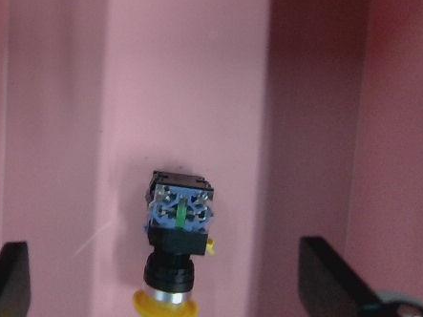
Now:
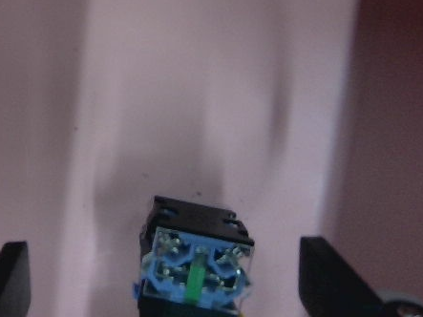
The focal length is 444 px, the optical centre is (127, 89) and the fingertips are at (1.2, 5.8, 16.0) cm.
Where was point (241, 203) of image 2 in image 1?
[207, 172]
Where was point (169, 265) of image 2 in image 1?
[165, 208]
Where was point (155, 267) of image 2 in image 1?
[156, 209]
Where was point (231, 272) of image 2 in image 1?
[202, 209]
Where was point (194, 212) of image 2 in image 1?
[178, 176]
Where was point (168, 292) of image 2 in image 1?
[165, 223]
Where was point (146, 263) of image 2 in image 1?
[151, 206]
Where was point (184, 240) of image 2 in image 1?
[173, 191]
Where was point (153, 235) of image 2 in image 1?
[154, 191]
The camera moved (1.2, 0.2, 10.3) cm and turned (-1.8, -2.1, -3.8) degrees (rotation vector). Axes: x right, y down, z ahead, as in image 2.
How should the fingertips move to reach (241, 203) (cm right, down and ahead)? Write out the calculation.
In image 1: (207, 172)
Lens distortion: small
With the camera's turn undone = (207, 172) rotated by (1.8, 2.1, 3.8) degrees = (218, 164)
Parallax in y = 164 - 203 = -39 px
Pixels from centre = 164 - 89 = 75 px
Depth = (focal length × move down - pixels from centre × move ahead) / parallax = (444 × 0.2 - 75 × 10.3) / (-39) = (88.8 - 772.5) / (-39) = -683.7 / (-39) = 17.5 cm
Right of the camera = (x - centre x) × depth / focal length = (241 - 127) × 17.5 / 444 = 4.5 cm
Down from the camera = (y - centre y) × depth / focal length = (203 - 89) × 17.5 / 444 = 4.5 cm
Offset = (right, down, depth) - fingertips = (4.5, 4.5, 17.5) - (1.2, 5.8, 16.0) = (3.3, -1.3, 1.5) cm
Between the fingers? no
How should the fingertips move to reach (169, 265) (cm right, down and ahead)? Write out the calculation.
In image 1: (165, 208)
Lens distortion: small
With the camera's turn undone = (165, 208) rotated by (1.8, 2.1, 3.8) degrees = (174, 196)
Parallax in y = 196 - 265 = -69 px
Pixels from centre = 196 - 89 = 107 px
Depth = (focal length × move down - pixels from centre × move ahead) / parallax = (444 × 0.2 - 107 × 10.3) / (-69) = (88.8 - 1102.1) / (-69) = -1013.3 / (-69) = 14.7 cm
Right of the camera = (x - centre x) × depth / focal length = (169 - 127) × 14.7 / 444 = 1.4 cm
Down from the camera = (y - centre y) × depth / focal length = (265 - 89) × 14.7 / 444 = 5.8 cm
Offset = (right, down, depth) - fingertips = (1.4, 5.8, 14.7) - (1.2, 5.8, 16.0) = (0.2, 0.0, -1.3) cm
Between the fingers? yes
